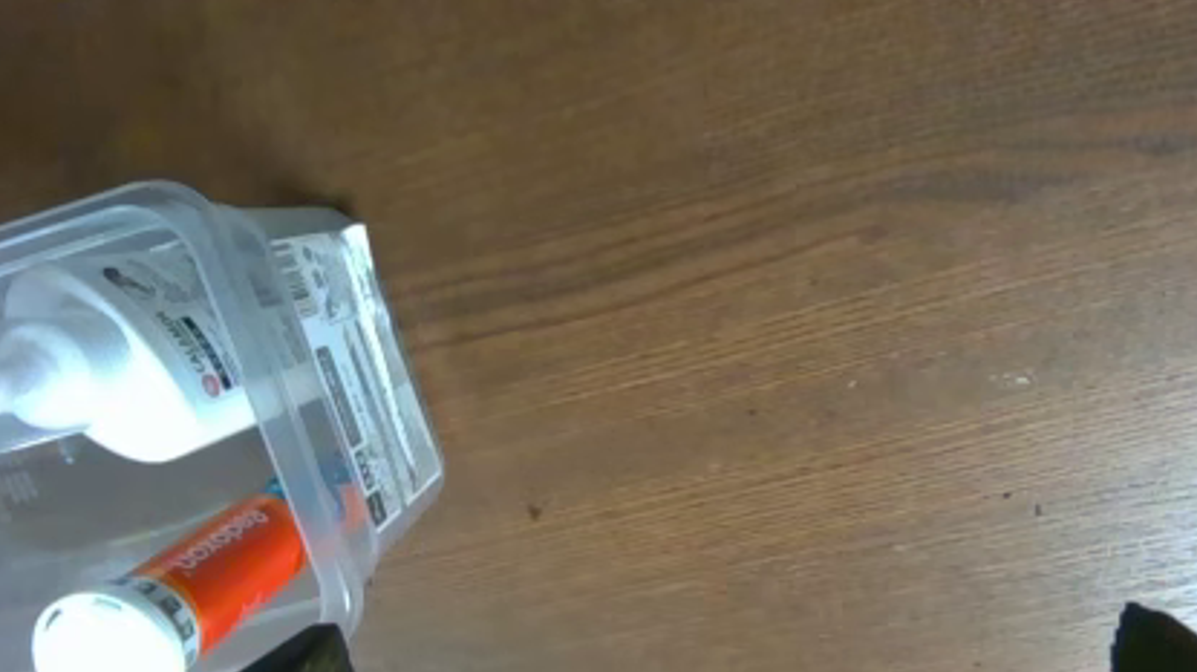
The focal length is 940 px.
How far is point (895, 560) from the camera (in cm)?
32.6
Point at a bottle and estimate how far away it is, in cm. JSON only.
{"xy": [105, 361], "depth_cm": 23.0}
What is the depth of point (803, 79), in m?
0.299
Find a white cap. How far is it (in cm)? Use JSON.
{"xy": [111, 659], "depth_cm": 20.3}
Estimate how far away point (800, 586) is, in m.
0.332
